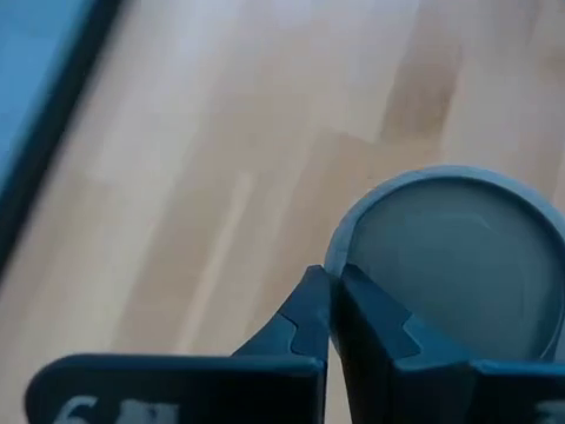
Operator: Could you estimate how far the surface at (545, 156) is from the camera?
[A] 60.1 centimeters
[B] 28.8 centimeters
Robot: B
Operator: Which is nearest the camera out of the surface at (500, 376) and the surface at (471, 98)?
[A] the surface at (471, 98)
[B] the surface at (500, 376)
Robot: B
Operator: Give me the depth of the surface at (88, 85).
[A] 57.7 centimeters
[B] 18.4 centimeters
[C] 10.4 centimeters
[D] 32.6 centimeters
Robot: D
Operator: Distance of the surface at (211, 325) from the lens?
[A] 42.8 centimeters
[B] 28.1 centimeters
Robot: B
